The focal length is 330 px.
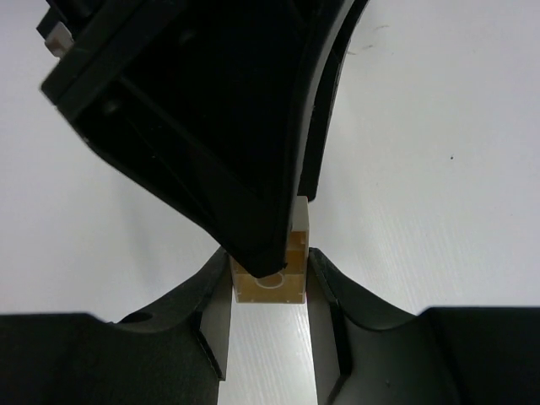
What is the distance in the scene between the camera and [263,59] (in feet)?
0.250

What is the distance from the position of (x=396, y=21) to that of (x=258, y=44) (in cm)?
29.1

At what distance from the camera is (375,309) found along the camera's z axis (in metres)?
0.080

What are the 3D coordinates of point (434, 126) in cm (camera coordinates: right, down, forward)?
(14.5, -7.4, 30.2)

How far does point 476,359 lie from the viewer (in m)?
0.032

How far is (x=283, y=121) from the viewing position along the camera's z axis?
85 mm

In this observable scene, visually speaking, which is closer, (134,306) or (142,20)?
(142,20)

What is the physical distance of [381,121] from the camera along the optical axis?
30.4cm

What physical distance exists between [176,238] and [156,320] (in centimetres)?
24.9

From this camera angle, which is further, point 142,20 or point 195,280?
point 195,280

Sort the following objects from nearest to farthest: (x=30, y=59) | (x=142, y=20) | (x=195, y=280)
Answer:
1. (x=142, y=20)
2. (x=195, y=280)
3. (x=30, y=59)

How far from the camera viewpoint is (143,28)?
66 mm

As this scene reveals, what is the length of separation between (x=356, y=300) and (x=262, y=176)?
4.3 centimetres

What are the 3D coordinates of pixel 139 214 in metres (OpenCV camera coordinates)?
(-0.129, 0.008, 0.313)

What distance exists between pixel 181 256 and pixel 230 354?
0.336 ft

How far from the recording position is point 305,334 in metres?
0.304

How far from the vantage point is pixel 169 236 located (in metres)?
0.312

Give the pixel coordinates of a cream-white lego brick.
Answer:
(268, 283)
